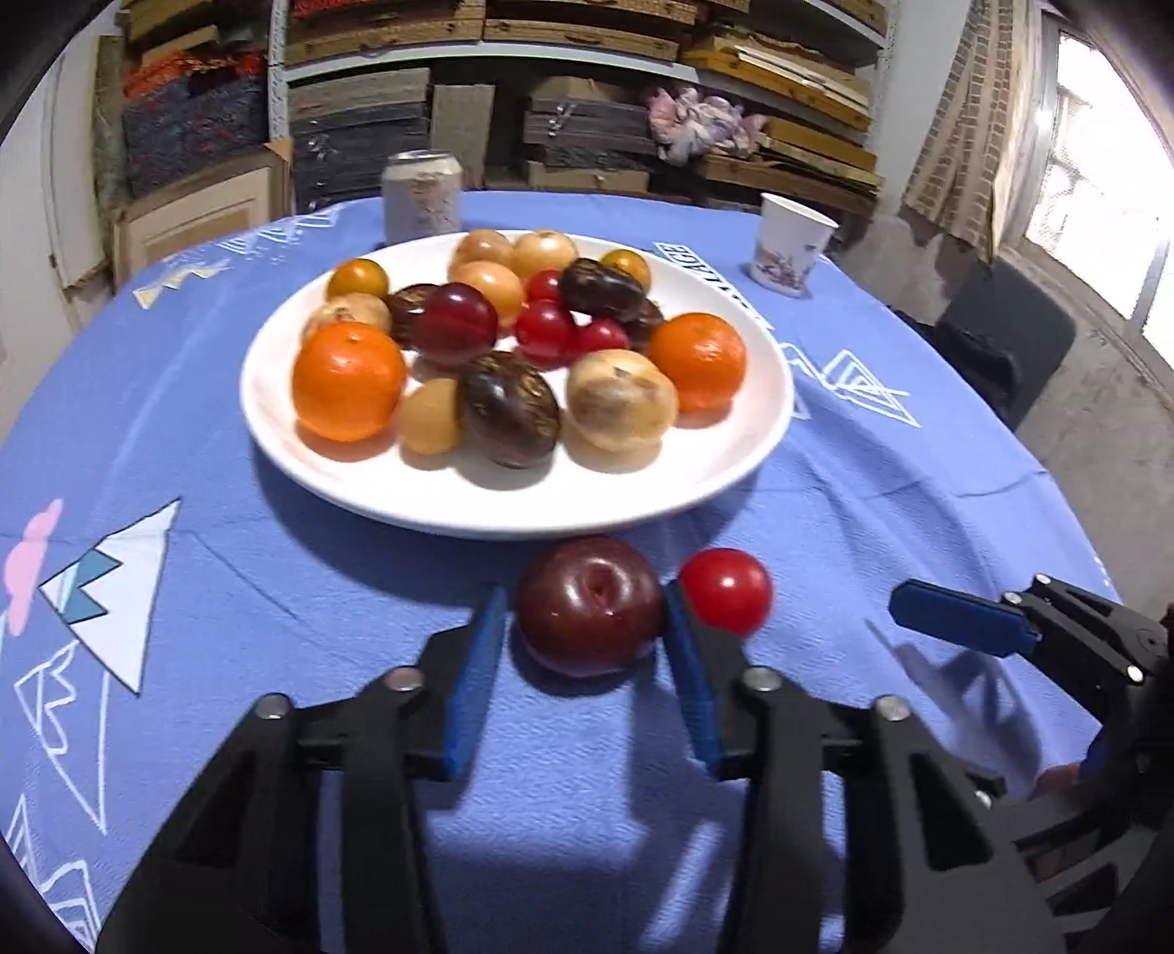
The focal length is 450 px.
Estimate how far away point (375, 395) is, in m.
0.146
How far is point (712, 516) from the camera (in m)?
0.173
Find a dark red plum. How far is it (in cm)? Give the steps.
Location: (588, 604)
Edge pixels: (517, 619), (661, 595)
Size in the image = √((661 - 517)² + (619 - 595)²) = 146 px
Actual size ≈ 3.7 cm
Distance from the camera = focal length · actual size / size in the image = 450 · 3.7 / 146 = 11.4 cm
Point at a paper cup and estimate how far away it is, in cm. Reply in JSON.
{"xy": [793, 246], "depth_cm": 32.3}
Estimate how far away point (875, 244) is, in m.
1.249
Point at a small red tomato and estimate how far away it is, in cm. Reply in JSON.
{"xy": [727, 589], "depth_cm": 12.3}
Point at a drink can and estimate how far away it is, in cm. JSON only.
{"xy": [424, 193], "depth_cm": 27.4}
